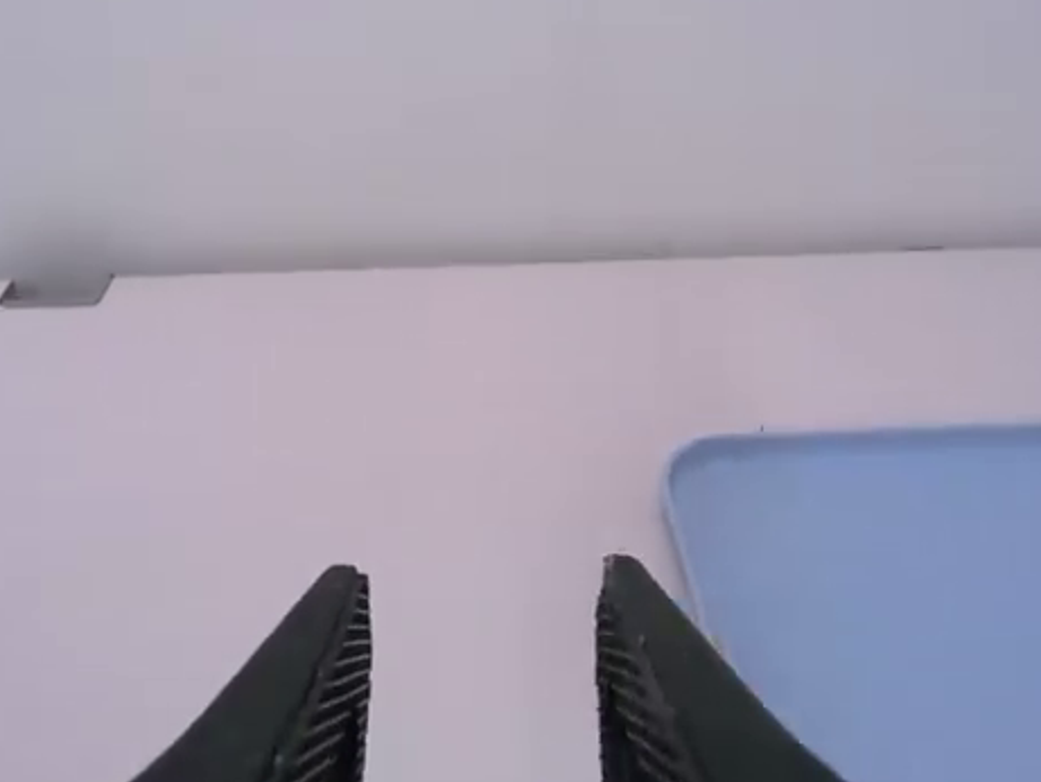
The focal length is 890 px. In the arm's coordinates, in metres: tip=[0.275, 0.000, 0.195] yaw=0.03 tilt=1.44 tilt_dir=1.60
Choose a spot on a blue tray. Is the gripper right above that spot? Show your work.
Blue tray: pixel (879, 638)
Spot straight below the gripper: below the image
Offset right in the image: about 0.159 m
Offset up in the image: about 0.157 m
Image right, in the arm's axes = (cos(yaw), sin(yaw)) = (cos(0.03), sin(0.03)) = (1.000, 0.030)
Image up, in the arm's axes = (-sin(yaw), cos(yaw)) = (-0.030, 1.000)
Move = offset right * image right + offset up * image up = 0.159 * (1.000, 0.030) + 0.157 * (-0.030, 1.000) = (0.154, 0.162) m
Goal = tip + move = (0.275, 0.000) + (0.154, 0.162) = (0.429, 0.162) m
Distance to move = sqrt(0.154^2 + 0.162^2) = 0.224 m
Lined up (within 0.02 m)? 0.224 >= 0.02, so no
